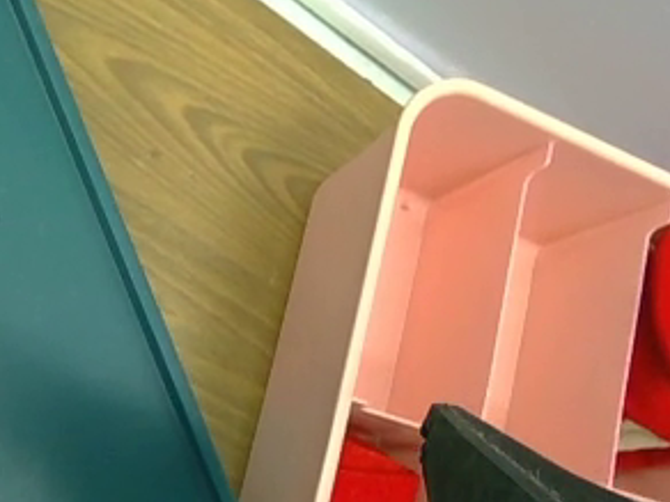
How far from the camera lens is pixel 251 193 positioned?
36.7 centimetres

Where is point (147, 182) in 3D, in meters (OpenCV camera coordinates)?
(-0.073, -0.027, 0.346)

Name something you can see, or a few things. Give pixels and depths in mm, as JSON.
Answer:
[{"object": "pink divided tray", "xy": [469, 260], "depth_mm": 362}]

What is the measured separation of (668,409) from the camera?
34.9cm

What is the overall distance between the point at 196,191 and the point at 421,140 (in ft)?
0.289

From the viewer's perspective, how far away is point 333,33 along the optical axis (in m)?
0.404

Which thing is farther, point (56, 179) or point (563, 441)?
point (563, 441)

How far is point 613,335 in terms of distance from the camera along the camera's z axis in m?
0.363

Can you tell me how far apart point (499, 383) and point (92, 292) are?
0.260 metres

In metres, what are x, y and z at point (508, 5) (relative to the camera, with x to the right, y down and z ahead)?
(0.068, -0.098, 0.384)

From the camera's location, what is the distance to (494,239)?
353 mm

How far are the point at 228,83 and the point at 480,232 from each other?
0.117 meters

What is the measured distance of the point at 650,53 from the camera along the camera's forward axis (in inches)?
14.89

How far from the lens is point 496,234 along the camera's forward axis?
0.353 metres

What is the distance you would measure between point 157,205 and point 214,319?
0.164 feet

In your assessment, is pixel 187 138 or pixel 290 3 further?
pixel 290 3

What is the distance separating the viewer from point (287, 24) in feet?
1.286

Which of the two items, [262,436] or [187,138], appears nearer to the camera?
[262,436]
